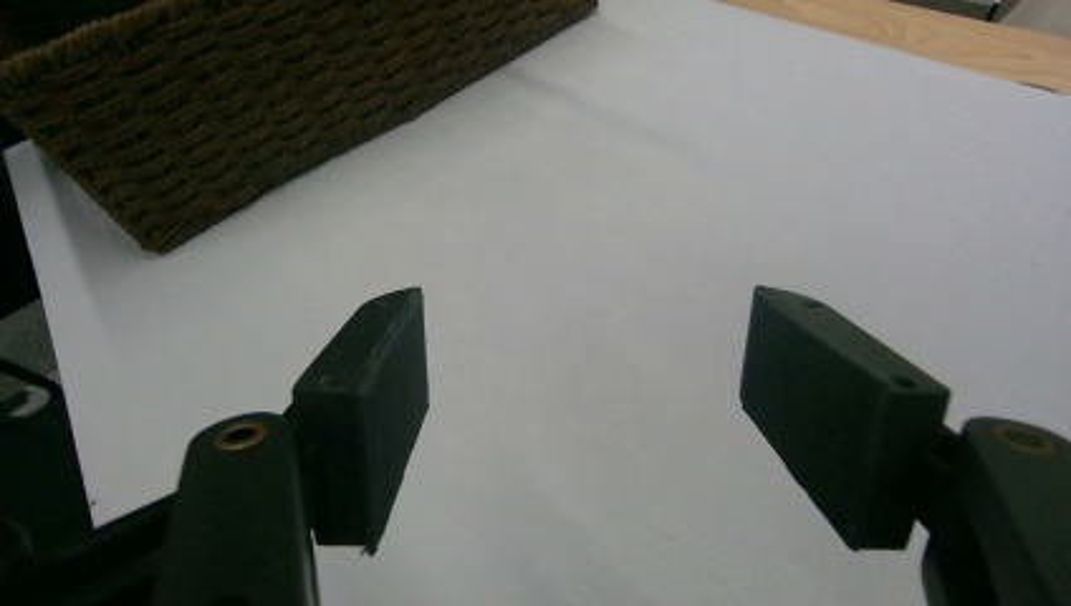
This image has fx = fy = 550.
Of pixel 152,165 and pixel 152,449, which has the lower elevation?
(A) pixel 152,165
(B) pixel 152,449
B
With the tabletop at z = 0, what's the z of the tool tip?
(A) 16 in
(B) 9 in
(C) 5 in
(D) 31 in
C
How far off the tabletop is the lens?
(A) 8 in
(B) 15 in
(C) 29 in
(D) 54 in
A
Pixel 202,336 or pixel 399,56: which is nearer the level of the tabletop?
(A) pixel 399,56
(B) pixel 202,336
B
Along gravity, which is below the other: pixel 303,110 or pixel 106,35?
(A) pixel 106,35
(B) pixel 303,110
B
